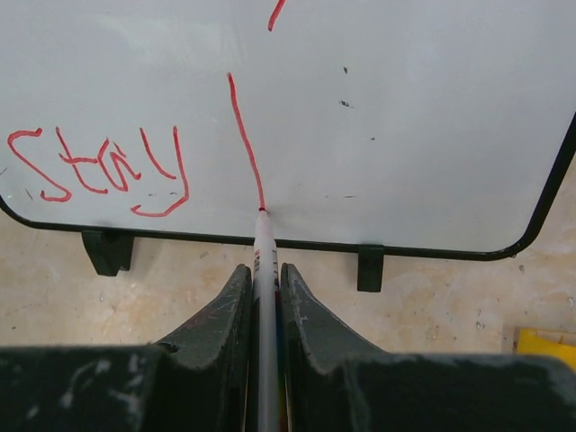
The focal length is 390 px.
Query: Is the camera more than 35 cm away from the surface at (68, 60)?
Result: No
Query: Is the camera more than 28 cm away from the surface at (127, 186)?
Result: No
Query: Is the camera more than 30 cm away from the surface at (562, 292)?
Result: No
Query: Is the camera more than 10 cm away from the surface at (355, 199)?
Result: Yes
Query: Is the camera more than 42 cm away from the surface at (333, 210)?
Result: No
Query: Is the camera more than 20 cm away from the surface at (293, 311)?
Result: No
